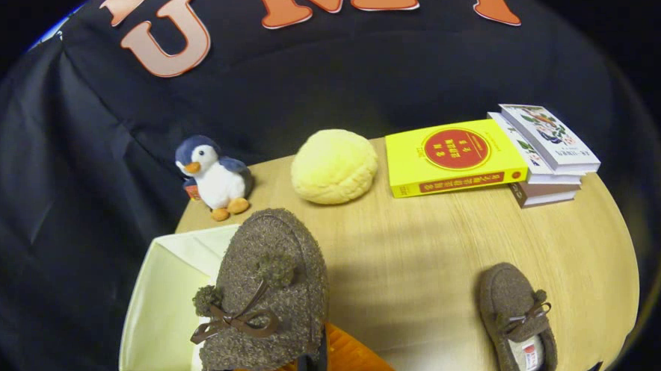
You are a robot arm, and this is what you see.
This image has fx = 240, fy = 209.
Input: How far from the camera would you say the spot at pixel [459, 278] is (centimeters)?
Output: Roughly 30.8 cm
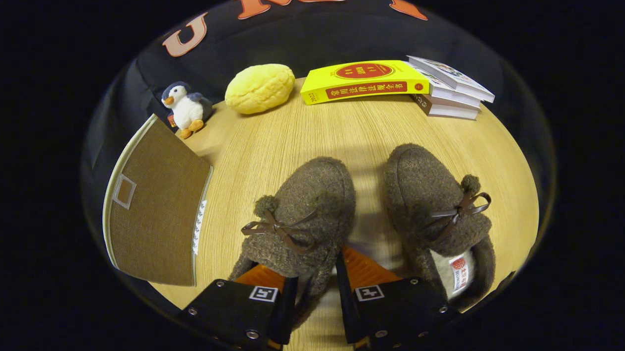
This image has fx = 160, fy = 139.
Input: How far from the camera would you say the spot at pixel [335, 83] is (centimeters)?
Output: Roughly 27.2 cm
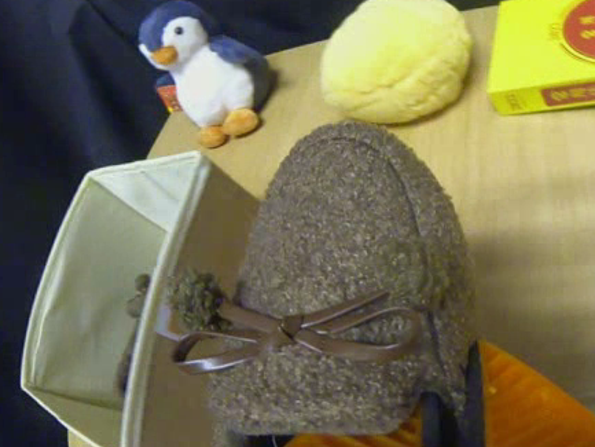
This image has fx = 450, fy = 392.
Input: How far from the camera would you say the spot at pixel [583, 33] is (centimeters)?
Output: Roughly 34.0 cm
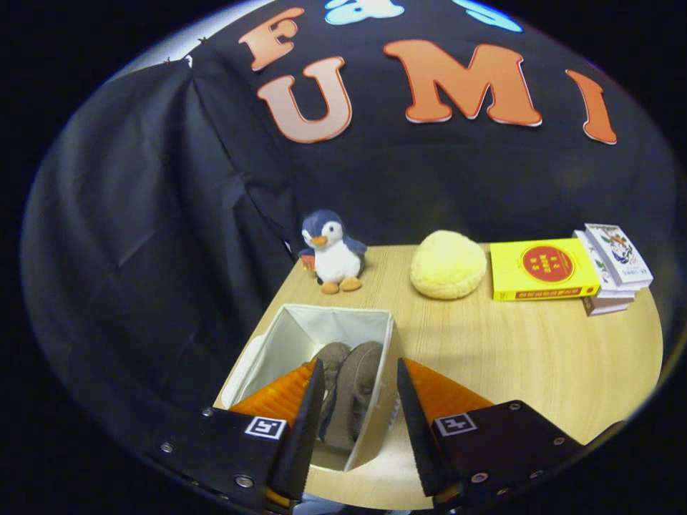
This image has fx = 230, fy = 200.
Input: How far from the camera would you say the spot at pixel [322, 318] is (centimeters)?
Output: Roughly 36.9 cm
